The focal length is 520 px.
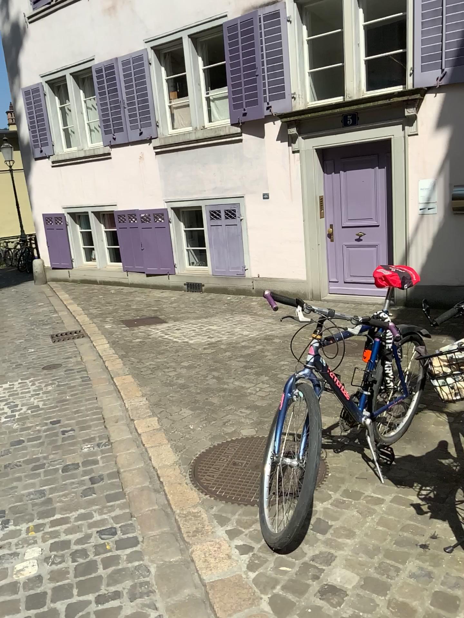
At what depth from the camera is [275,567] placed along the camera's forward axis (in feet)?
6.34

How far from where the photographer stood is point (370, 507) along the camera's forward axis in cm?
230

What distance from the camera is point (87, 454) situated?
10.1ft

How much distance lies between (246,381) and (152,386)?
743mm

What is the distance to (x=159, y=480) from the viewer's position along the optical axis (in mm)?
2680

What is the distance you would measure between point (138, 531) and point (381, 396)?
130cm

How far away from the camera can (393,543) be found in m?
2.04

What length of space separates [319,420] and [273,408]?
4.29 feet

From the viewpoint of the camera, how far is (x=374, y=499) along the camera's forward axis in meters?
2.36

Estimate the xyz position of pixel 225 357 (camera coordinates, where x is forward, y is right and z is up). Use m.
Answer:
(4.62, -0.07, -0.45)

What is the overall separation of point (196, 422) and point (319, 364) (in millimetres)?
1396

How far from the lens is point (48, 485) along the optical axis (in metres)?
2.73

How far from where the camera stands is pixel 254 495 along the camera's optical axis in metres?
2.40

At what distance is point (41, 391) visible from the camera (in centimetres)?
421

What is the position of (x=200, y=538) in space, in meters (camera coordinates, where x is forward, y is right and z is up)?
(2.14, -0.13, -0.96)

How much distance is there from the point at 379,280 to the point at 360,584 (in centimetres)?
140

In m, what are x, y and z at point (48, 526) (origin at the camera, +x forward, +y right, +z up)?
(2.38, -0.85, -1.01)

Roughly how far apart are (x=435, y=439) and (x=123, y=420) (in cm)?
199
